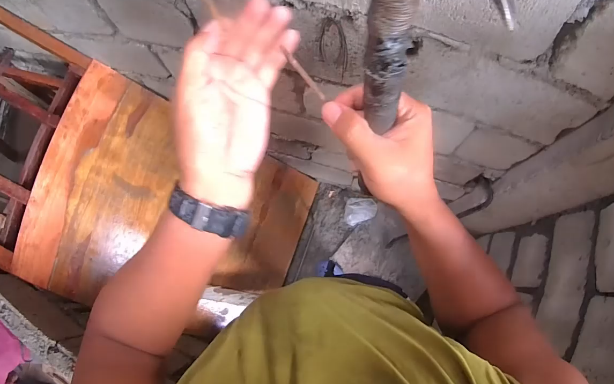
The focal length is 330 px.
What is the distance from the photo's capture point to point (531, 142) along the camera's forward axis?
0.60m

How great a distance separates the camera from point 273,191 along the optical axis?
4.746 ft

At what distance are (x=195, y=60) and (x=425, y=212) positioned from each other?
9.29 inches

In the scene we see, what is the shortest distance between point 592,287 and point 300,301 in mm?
691

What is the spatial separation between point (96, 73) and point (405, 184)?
3.652ft

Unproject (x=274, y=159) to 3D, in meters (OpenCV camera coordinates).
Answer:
(-0.136, -0.136, 1.369)

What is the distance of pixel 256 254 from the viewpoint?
4.750 ft

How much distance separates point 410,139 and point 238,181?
0.477 feet

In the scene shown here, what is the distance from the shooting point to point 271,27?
0.840ft

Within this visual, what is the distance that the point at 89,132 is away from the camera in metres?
0.93

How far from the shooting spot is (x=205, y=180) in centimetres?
25.2

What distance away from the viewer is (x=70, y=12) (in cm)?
65.4

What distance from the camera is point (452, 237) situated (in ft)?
1.01

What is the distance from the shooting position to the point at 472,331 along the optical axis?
33.2 cm

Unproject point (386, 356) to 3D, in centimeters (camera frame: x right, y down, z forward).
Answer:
(6.7, 14.3, 25.3)

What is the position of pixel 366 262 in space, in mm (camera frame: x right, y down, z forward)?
(268, 320, 1461)
